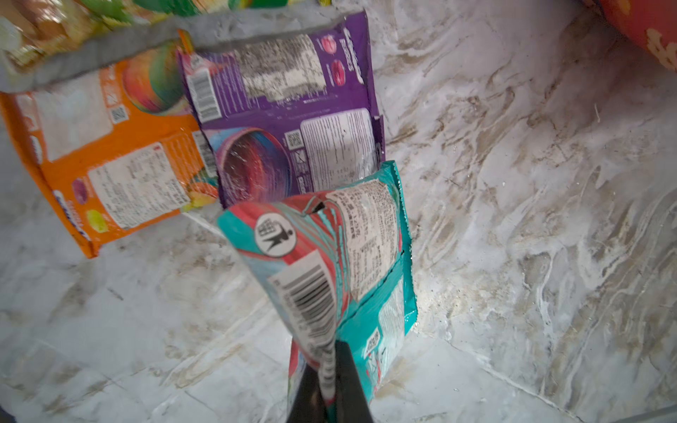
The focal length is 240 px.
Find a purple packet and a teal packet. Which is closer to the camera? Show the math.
Purple packet: pixel (283, 97), depth: about 17.6 cm
Teal packet: pixel (355, 284), depth: about 9.7 cm
Depths: 9.7 < 17.6
Answer: teal packet
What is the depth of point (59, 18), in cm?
17.2
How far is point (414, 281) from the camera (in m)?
0.23
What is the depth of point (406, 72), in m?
0.22
